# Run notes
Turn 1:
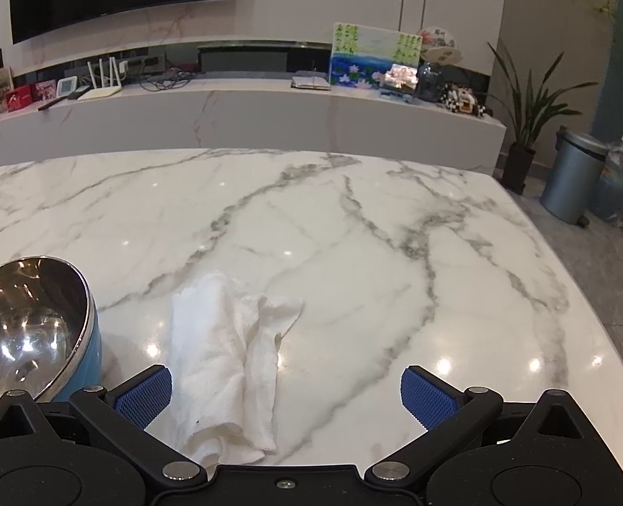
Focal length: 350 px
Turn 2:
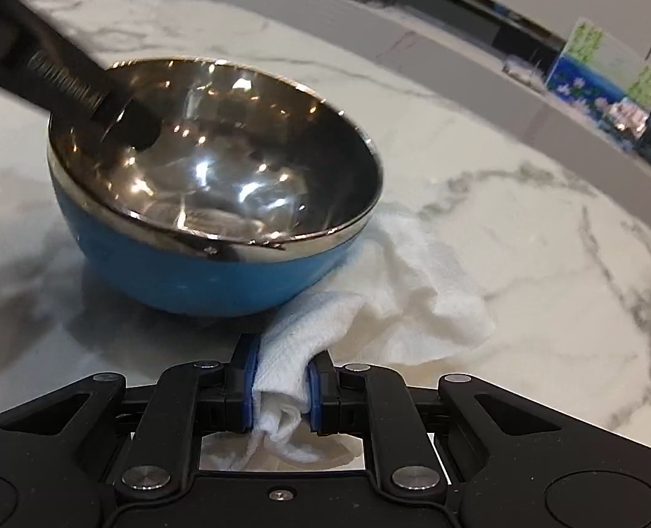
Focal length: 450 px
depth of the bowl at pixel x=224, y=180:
0.181 meters
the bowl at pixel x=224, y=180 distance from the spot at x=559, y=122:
1.356 meters
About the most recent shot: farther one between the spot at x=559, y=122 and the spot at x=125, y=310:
The spot at x=559, y=122
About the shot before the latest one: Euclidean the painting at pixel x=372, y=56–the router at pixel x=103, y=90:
1.205 meters
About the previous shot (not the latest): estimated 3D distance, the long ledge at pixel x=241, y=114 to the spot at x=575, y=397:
1.381 meters
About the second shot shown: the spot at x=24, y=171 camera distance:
0.206 meters
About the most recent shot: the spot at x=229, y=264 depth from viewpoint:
0.123 meters
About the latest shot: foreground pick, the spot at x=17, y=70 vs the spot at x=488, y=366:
The spot at x=17, y=70
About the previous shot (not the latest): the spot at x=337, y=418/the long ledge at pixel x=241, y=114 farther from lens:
The long ledge at pixel x=241, y=114
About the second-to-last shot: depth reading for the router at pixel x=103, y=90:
1.306 meters
